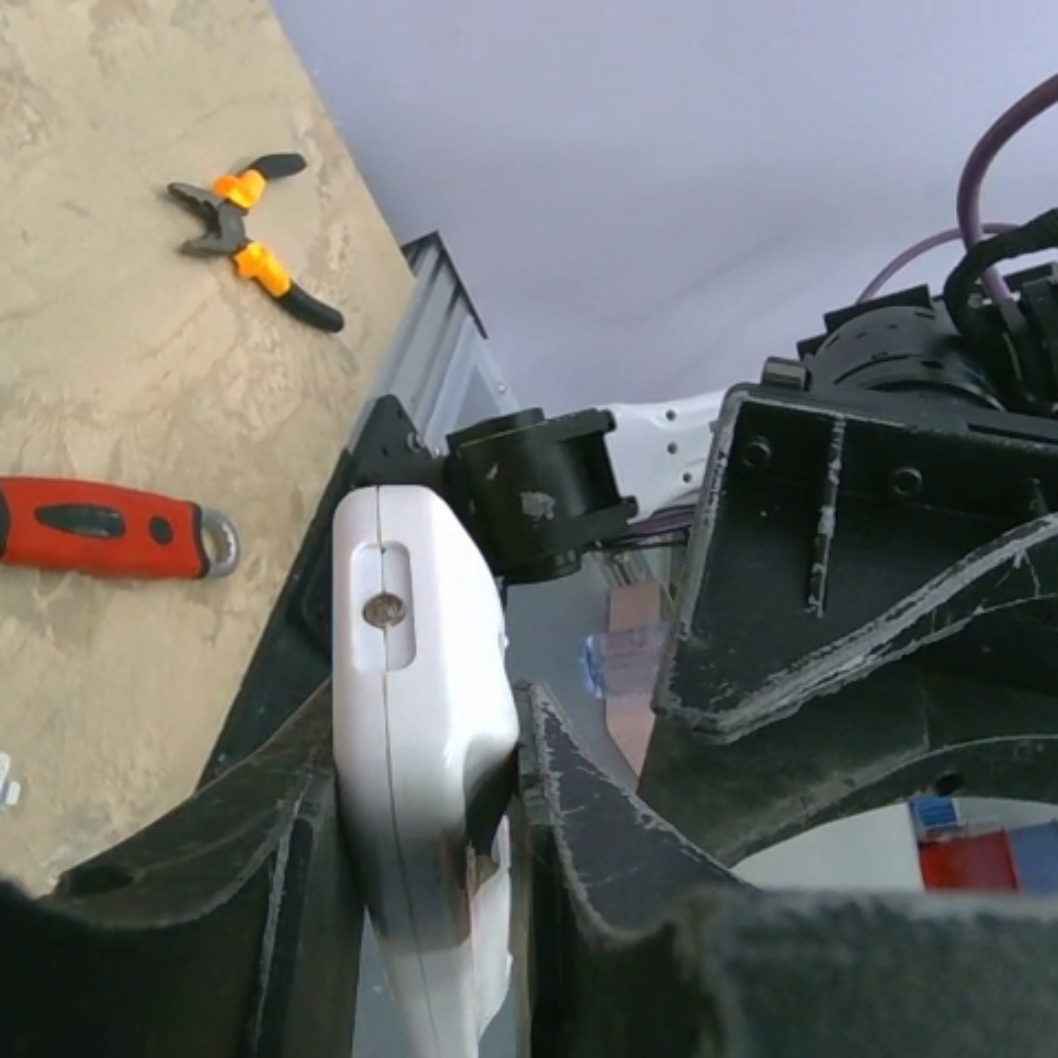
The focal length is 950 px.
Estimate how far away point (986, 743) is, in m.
0.195
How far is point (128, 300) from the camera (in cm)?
41.5
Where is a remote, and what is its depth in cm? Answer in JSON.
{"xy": [424, 664], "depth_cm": 10.7}
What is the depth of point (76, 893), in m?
0.071
